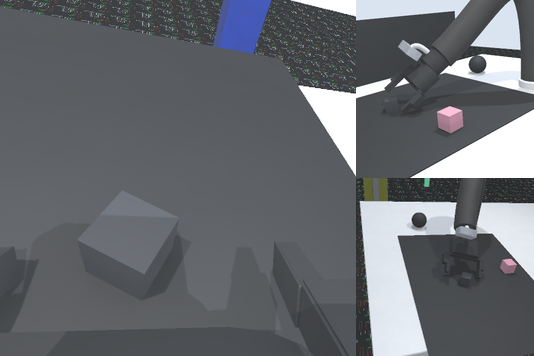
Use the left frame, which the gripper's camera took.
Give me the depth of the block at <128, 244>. About 4.5 inches.
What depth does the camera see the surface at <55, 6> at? It's roughly 90.4 inches from the lens.
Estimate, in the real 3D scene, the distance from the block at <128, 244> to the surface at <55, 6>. Around 107.2 inches.
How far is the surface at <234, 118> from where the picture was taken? Approximately 9.5 inches.
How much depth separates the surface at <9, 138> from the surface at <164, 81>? Close to 3.0 inches.
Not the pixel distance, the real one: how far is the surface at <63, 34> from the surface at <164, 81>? 4.6 inches
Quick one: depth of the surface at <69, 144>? 7.5 inches, roughly.
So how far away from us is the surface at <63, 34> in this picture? Estimated at 11.5 inches.
